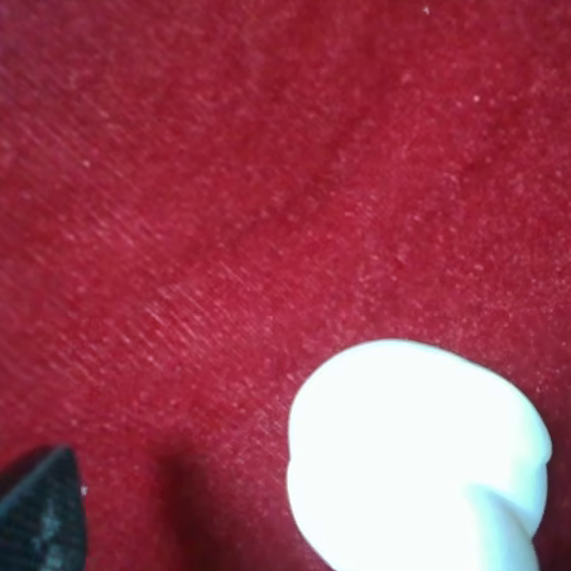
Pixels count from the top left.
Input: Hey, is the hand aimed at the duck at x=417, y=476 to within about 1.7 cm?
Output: yes
